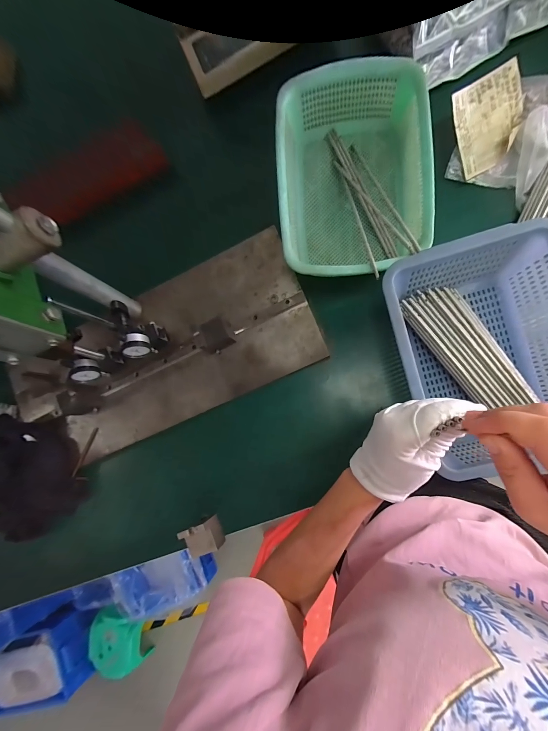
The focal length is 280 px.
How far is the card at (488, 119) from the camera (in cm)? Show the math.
Endpoints: (516, 57), (466, 181)
Actual span ≈ 20.2 cm
Span in pixels = √((516 - 466)² + (181 - 57)²) = 134 px
Depth = focal length × actual span / span in pixels = 280 × 20.2 / 134 = 42.2 cm
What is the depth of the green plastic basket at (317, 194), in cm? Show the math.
Endpoints: (355, 58), (355, 275)
Actual span ≈ 35.2 cm
Span in pixels = 275 - 58 = 217 px
Depth = focal length × actual span / span in pixels = 280 × 35.2 / 217 = 45.4 cm
